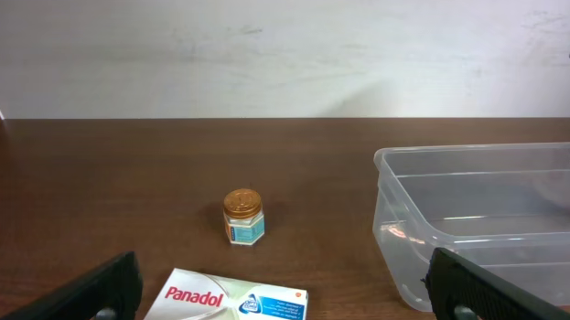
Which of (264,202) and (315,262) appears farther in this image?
(264,202)

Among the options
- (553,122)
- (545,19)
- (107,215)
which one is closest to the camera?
(107,215)

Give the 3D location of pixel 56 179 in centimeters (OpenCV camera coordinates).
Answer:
(-33.3, 2.9, 43.1)

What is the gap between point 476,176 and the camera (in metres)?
0.335

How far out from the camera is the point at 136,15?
53.0 centimetres

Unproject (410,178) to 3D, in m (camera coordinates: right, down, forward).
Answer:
(0.142, 0.021, 0.334)

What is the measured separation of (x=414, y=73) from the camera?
591mm

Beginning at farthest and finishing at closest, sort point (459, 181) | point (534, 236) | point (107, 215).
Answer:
point (107, 215), point (459, 181), point (534, 236)

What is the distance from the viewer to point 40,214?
36.5cm

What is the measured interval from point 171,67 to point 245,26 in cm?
16.4

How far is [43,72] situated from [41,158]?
20.6cm

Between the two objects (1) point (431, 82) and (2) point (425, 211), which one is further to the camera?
(1) point (431, 82)

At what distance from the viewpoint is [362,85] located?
0.601 metres

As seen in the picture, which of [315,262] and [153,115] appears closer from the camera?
[315,262]

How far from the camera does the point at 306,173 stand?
0.449m

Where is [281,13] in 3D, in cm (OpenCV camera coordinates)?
(-0.6, -26.4, 53.4)

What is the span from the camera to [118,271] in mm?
83

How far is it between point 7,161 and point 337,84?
583 millimetres

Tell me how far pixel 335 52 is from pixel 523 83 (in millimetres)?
402

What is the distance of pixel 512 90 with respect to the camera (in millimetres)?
611

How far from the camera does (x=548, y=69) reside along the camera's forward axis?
591 mm

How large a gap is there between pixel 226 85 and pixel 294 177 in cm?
26.9

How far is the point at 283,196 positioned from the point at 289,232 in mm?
68
